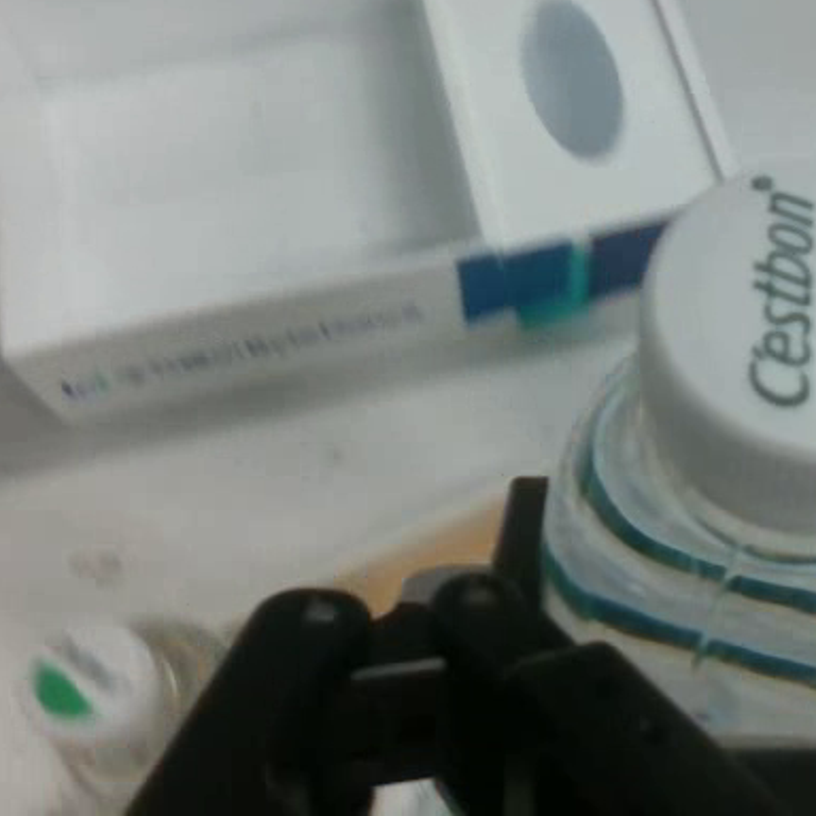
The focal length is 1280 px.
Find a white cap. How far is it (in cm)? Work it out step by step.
Location: (94, 678)
Opposite edges: (24, 685), (162, 685)
Apparent span = 162 - 24 = 138 px
Actual span: about 3.4 cm
Distance from the camera = focal length * actual span / apparent span = 1280 * 3.4 / 138 = 31.5 cm
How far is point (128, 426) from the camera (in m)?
0.57
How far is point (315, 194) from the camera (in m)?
0.62
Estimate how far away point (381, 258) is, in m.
0.60
